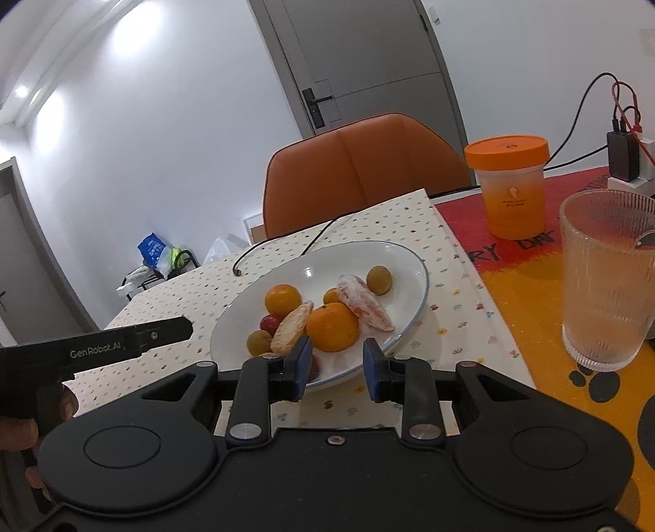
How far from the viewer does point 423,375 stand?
0.283ft

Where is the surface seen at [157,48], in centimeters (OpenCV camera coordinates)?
(-111.6, -138.8, 127.6)

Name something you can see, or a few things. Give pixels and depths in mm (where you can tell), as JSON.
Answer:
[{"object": "largest mandarin", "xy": [333, 330], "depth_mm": 237}, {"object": "red fruit", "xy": [269, 323], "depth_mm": 281}, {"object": "orange-lidded jar", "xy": [510, 192], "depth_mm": 281}, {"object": "ribbed glass", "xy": [606, 282]}, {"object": "mat", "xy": [528, 278], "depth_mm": 248}, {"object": "brownish longan-like fruit", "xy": [379, 279], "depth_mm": 288}]

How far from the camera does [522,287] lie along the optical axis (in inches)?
9.53

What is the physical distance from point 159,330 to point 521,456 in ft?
0.630

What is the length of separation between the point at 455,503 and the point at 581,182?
539mm

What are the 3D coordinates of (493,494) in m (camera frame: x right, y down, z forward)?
(0.026, 0.036, 0.035)

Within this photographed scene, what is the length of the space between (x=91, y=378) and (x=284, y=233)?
473mm

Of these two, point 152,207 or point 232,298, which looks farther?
point 152,207

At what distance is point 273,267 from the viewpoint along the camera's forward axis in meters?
0.464

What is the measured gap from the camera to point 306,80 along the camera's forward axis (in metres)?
1.411

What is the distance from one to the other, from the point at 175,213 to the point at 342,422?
6.596 feet

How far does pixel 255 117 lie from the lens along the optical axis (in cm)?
152.9

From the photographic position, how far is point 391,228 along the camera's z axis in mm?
443

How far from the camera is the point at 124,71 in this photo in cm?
132.5

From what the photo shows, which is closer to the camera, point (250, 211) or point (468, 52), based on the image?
point (468, 52)

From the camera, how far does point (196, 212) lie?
1.809 m
